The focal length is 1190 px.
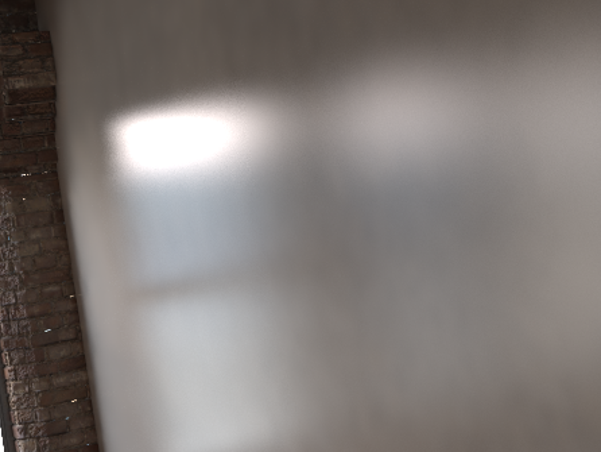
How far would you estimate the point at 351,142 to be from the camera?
363 centimetres

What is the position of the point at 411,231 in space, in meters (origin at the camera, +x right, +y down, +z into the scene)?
(0.31, 0.02, 3.42)

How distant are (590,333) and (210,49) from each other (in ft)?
6.68

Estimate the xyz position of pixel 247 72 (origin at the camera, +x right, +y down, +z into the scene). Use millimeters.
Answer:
(-186, -533, 4150)

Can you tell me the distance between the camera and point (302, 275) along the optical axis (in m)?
4.01

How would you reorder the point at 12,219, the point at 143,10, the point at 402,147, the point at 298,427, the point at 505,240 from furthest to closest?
the point at 12,219 > the point at 143,10 > the point at 298,427 > the point at 402,147 > the point at 505,240

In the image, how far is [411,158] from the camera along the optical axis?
11.1ft

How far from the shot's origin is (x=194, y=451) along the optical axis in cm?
504

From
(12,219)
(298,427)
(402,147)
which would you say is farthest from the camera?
(12,219)

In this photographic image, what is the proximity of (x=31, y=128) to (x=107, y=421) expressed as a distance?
5.05ft

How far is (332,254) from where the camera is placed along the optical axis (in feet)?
12.5

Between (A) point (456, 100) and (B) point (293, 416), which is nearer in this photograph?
(A) point (456, 100)

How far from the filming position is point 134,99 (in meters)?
5.09

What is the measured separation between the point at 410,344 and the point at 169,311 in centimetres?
180

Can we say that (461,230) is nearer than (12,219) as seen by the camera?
Yes

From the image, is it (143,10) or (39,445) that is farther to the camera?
(39,445)

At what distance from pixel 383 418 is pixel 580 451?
86 centimetres

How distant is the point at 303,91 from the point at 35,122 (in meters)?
2.56

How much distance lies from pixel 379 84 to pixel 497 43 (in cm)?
54

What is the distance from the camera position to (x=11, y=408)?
609cm

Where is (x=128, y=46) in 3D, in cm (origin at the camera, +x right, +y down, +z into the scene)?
(-73, -76, 505)

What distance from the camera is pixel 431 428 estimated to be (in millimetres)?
3469

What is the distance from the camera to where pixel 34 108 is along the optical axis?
596 centimetres
